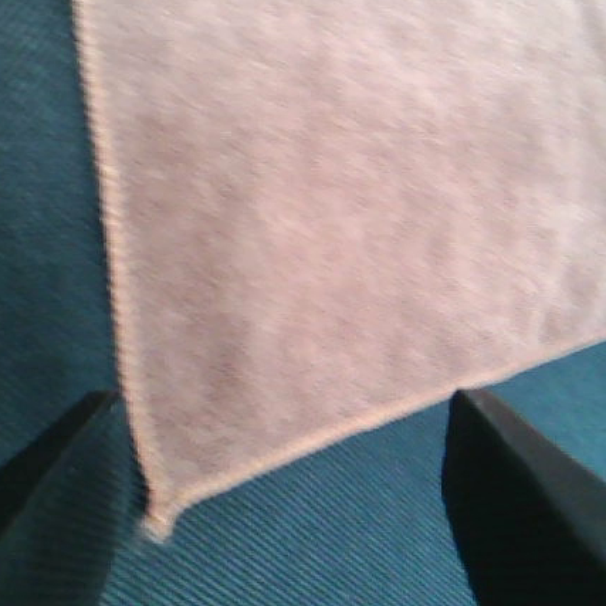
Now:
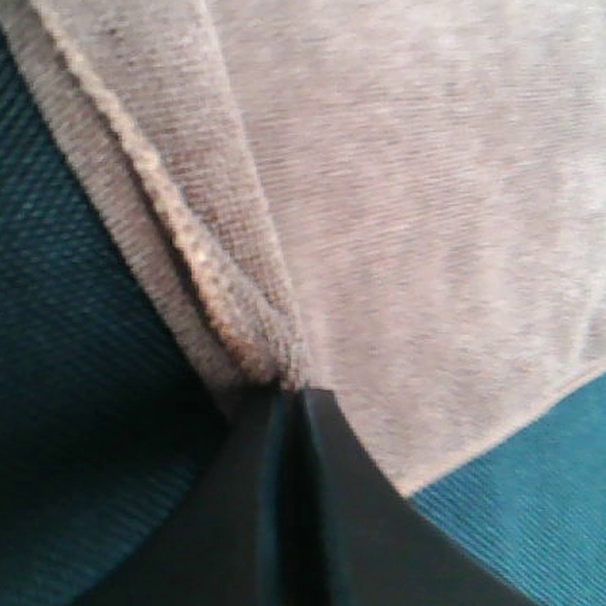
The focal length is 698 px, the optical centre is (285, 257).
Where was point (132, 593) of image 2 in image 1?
on the gripper
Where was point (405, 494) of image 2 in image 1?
[398, 413]
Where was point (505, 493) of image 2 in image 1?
hidden
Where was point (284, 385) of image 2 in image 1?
moved
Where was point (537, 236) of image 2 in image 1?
[499, 240]
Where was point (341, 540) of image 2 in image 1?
on the gripper
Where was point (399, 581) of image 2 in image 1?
on the gripper
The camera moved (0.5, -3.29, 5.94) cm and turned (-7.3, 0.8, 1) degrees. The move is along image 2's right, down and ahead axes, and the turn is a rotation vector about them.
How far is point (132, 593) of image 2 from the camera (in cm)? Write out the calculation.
Match in image 1: it moves with the camera, so can't triangulate
Depth by eye ≈ 6.3 cm
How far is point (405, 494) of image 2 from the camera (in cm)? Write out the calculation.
Match in image 1: (398, 413)
Lens distortion: small
Corrected for the turn = (398, 413) rotated by (7.3, -0.8, -1) degrees = (388, 320)
Parallax in y = 320 − 494 = -174 px
Pixels from centre = 320 − 257 = 63 px
Depth = (focal length × move down − pixels from centre × move ahead) ÷ parallax = (698 × (-3.29) − 63 × 5.94) ÷ (-174) = (-2296.42 − 374.22) ÷ (-174) = -2670.64 ÷ (-174) = 15.3 cm
